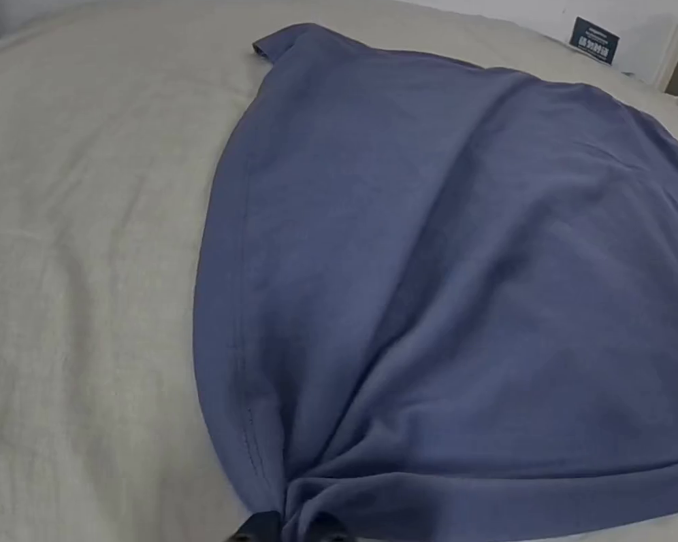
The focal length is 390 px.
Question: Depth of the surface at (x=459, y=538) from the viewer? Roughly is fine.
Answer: I'd estimate 0.11 m.

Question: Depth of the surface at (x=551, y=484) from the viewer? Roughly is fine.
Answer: I'd estimate 0.12 m.

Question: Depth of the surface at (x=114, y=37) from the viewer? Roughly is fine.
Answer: I'd estimate 0.44 m.

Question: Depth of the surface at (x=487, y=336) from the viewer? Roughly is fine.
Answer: I'd estimate 0.16 m.

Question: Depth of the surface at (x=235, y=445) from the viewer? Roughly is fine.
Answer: I'd estimate 0.11 m.

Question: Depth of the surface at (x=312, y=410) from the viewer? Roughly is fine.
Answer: I'd estimate 0.13 m.

